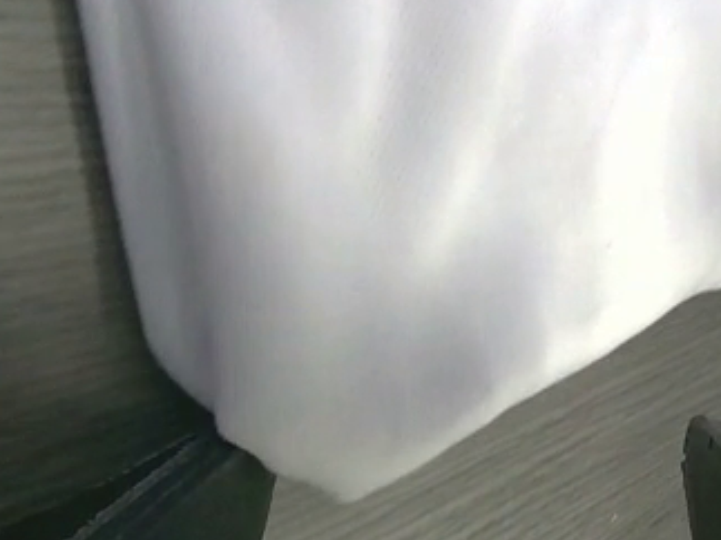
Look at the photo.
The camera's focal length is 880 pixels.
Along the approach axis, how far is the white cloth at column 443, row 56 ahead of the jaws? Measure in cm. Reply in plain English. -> About 3.5 cm.
